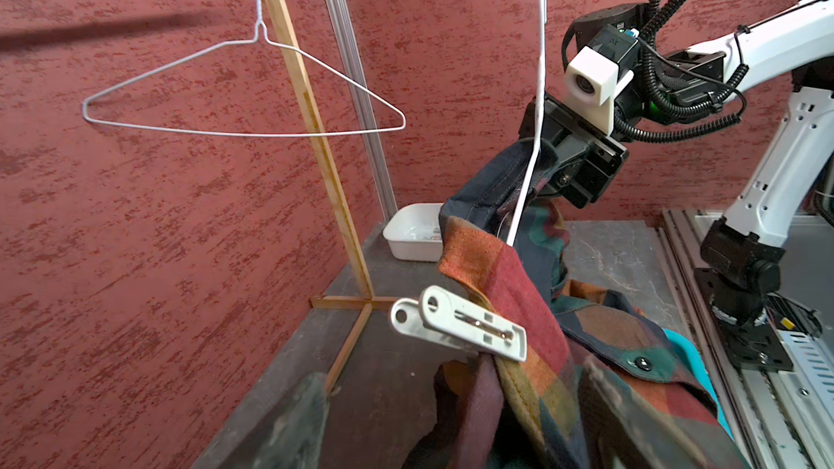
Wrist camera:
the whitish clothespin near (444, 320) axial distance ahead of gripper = 0.023 m
